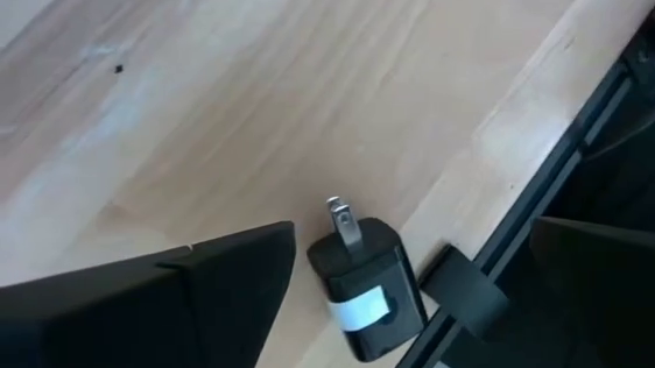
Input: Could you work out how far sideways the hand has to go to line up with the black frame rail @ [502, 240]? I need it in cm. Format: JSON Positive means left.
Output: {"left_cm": -6.2}
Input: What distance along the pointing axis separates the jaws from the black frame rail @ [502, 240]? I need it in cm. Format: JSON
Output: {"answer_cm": 9.1}
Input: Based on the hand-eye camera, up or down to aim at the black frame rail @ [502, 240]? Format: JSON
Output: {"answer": "down"}
